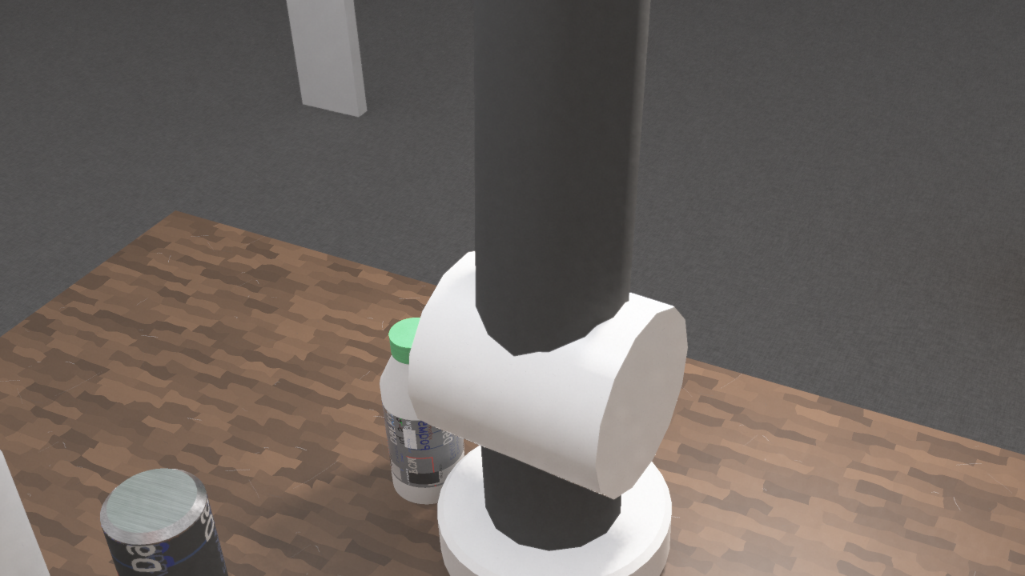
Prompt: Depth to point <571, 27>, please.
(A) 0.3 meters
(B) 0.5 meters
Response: (B) 0.5 meters

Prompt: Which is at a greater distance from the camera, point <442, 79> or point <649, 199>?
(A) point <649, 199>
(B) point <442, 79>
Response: (B) point <442, 79>

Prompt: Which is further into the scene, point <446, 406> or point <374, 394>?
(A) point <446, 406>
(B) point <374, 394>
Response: (B) point <374, 394>

